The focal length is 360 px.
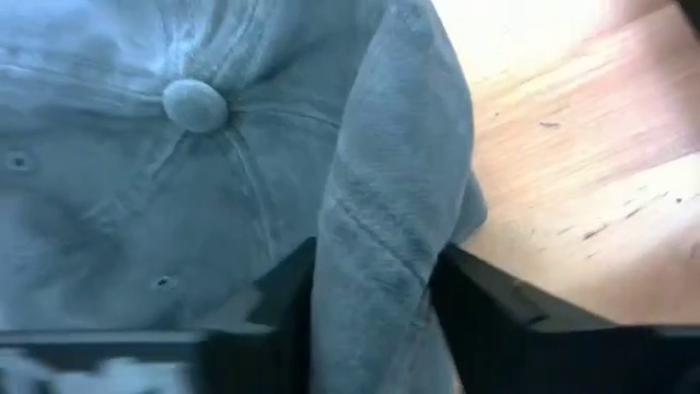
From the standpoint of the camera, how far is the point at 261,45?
0.366 ft

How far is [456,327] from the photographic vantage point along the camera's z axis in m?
0.085

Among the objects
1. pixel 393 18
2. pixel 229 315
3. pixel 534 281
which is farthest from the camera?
pixel 534 281

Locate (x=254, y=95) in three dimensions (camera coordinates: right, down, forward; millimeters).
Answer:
(-32, -34, 118)

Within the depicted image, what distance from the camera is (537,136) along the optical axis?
0.379ft

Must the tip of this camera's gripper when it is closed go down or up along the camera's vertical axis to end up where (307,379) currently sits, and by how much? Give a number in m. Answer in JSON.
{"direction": "down", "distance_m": 0.021}

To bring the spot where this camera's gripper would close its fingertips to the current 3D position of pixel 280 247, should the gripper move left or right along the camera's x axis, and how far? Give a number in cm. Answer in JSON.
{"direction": "left", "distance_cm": 3.3}

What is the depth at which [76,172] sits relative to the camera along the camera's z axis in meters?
0.121

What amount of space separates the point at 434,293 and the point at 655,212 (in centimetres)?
7.3

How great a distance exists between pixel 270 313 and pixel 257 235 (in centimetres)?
6.0

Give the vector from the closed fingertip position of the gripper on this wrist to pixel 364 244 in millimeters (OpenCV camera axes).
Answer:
(-7, -8, -33)

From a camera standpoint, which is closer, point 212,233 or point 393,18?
point 393,18

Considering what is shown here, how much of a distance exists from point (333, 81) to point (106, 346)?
0.317ft

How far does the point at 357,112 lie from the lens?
3.21 inches

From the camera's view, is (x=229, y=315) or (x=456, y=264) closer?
(x=229, y=315)

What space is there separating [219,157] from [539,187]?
0.106 meters

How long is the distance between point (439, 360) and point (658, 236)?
2.99 inches

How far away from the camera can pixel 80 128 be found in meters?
0.119

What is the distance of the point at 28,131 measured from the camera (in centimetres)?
11.7

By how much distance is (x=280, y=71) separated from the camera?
0.381ft

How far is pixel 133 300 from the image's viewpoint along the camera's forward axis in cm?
12.1

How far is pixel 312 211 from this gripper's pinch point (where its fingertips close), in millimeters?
27

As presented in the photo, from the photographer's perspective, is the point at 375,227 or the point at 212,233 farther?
the point at 212,233

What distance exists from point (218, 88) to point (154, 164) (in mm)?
35

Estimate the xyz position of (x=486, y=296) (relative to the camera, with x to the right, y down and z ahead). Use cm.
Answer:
(2.8, 2.0, 7.1)

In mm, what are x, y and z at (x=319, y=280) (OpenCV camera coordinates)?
(-6, 18, 77)

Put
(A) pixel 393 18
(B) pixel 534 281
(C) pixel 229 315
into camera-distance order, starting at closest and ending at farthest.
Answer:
(C) pixel 229 315
(A) pixel 393 18
(B) pixel 534 281
